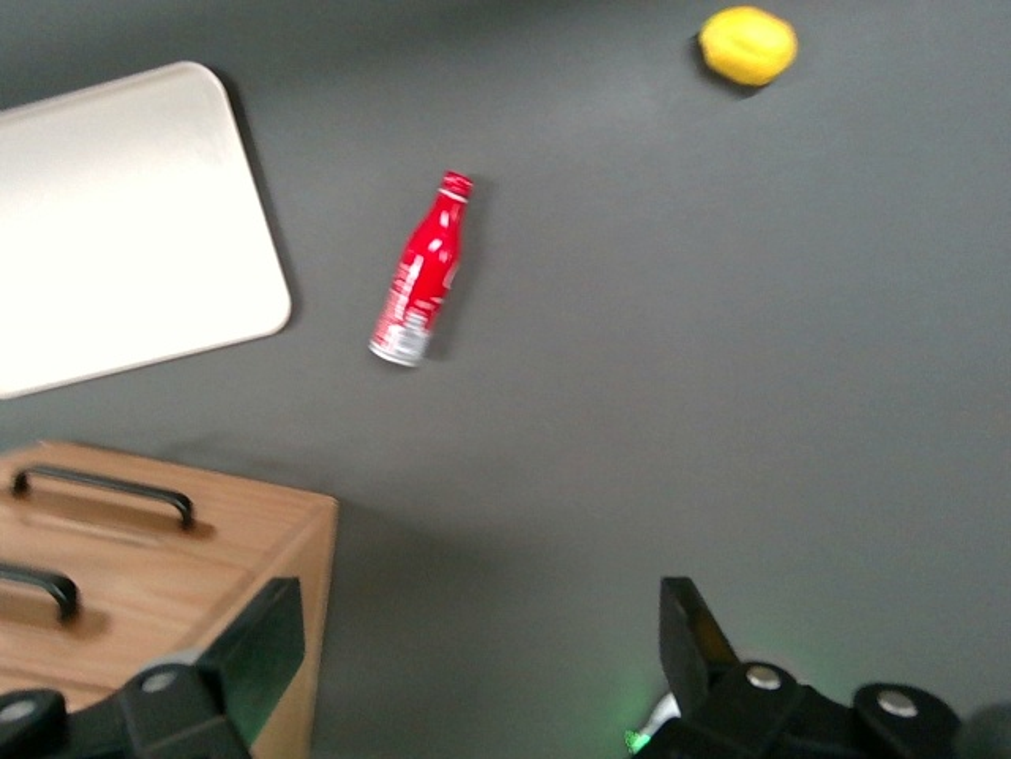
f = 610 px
Length of the bottle? Answer in mm. Tell me briefly.
About 191 mm, I think.
How far away from the viewer does the bottle sit? Answer in mm. Tell me briefly.
572 mm.
Planning a pinch grasp on the bottle: how wide is it? Answer in mm. Tell me briefly.
About 51 mm.
